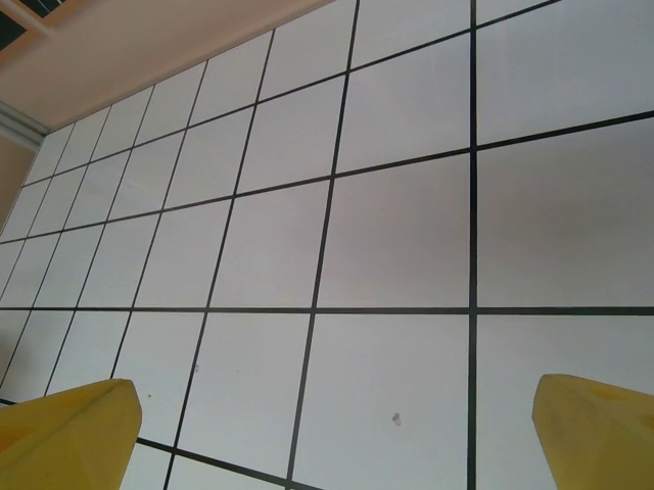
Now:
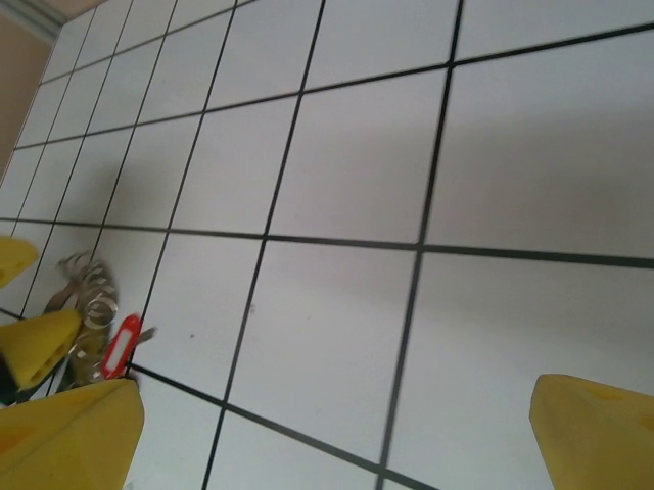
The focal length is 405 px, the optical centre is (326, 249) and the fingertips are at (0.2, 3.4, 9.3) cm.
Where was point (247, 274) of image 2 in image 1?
[193, 341]
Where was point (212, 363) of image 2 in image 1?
[164, 418]
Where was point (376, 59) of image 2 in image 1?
[285, 171]
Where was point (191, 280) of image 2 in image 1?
[149, 349]
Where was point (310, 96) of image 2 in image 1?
[240, 199]
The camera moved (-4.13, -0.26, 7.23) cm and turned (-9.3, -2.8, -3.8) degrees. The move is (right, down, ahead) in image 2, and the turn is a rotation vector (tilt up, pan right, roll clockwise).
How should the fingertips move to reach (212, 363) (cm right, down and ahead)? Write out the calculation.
In image 1: (164, 418)
Lens distortion: small
Without the rotation = (164, 418) rotated by (9.3, 2.8, 3.8) degrees = (186, 333)
Disparity in y = 333 - 363 = -30 px
Pixels from centre = 333 - 249 = 84 px
Depth = (focal length * move down - pixels from centre * move ahead) / disparity = (405 * (-0.26) - 84 * 7.23) / (-30) = (-105.3 - 607.32) / (-30) = -712.62 / (-30) = 23.8 cm
Right of the camera ~ -6.8 cm
Down from the camera ~ 6.8 cm
Offset = (right, down, depth) - fingertips = (-6.8, 6.8, 23.8) - (0.2, 3.4, 9.3) = (-7.0, 3.4, 14.5) cm
Between the fingers? no
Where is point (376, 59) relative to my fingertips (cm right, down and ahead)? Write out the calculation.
In image 1: (285, 171)
Lens distortion: small
Without the rotation = (285, 171) rotated by (9.3, 2.8, 3.8) degrees = (311, 98)
Disparity in x = 311 - 376 = -65 px
Pixels from centre = 311 - 326 = -15 px
Depth = (focal length * move right - pixels from centre * move ahead) / disparity = (405 * (-4.13) - (-15) * 7.23) / (-65) = (-1672.65 - (-108.45)) / (-65) = -1564.2 / (-65) = 24.1 cm
Right of the camera = (x - centre x) * depth / focal length = (376 - 326) * 24.1 / 405 = 3.0 cm
Down from the camera = (y - centre y) * depth / focal length = (59 - 249) * 24.1 / 405 = -11.3 cm
Offset = (right, down, depth) - fingertips = (3.0, -11.3, 24.1) - (0.2, 3.4, 9.3) = (2.8, -14.7, 14.8) cm
Between the fingers? no
